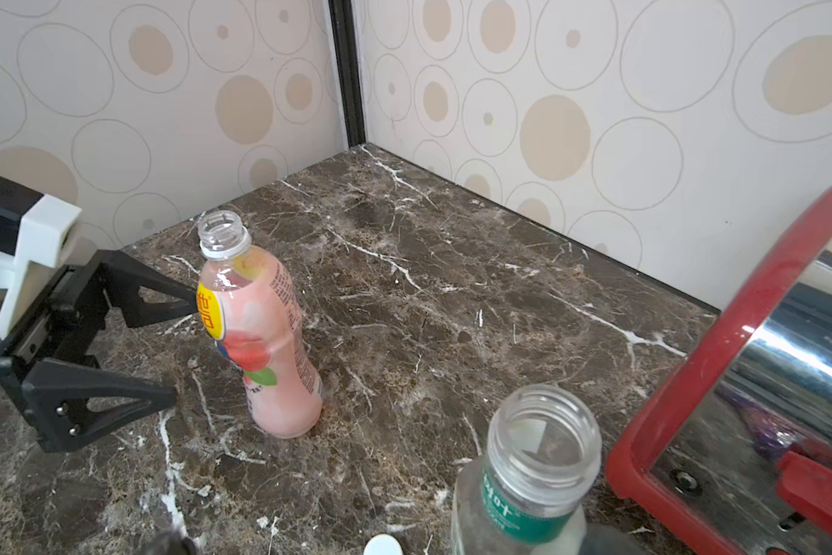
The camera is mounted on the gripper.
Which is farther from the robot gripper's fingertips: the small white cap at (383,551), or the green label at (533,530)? the small white cap
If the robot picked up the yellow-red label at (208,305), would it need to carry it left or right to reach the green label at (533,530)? right
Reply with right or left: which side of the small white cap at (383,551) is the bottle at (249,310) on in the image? left
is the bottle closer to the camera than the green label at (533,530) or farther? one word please farther
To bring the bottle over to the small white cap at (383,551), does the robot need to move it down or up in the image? down
